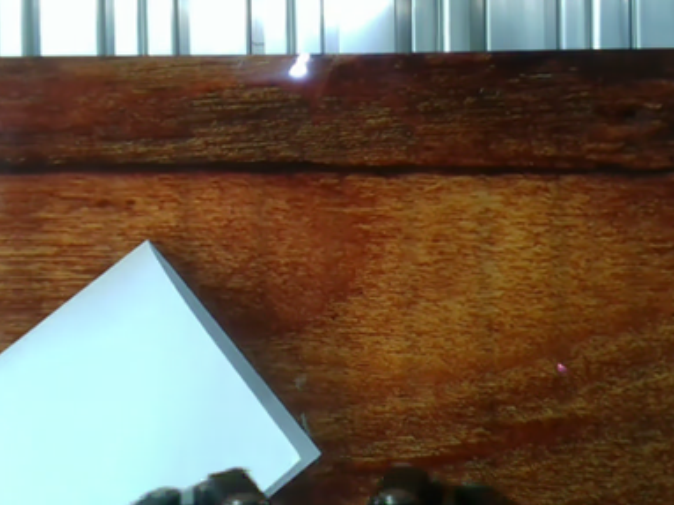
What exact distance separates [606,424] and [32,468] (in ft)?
0.96

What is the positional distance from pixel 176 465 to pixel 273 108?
0.19 m

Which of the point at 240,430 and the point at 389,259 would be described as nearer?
the point at 240,430

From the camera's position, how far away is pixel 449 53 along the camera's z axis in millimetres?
428

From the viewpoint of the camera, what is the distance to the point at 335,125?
0.43m

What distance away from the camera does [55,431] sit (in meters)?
0.39

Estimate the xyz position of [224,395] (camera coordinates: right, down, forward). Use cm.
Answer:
(-5.3, 6.7, 37.3)

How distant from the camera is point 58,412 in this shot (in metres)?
0.39

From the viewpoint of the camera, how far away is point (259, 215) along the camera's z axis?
1.397 ft

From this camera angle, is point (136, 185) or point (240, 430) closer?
point (240, 430)

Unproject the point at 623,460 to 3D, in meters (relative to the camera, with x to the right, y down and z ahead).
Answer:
(0.152, 0.110, 0.424)

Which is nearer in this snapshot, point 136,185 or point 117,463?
point 117,463

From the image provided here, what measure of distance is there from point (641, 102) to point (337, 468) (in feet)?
0.83

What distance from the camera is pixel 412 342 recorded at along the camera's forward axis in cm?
42.5

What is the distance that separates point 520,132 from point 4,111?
0.905 ft

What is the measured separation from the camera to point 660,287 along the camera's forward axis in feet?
1.40

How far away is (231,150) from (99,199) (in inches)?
2.96

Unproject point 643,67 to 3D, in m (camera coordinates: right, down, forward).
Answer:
(0.163, -0.099, 0.428)

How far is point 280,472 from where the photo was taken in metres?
0.36

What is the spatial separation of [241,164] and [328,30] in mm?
86

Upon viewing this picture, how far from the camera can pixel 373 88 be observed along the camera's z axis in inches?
16.80
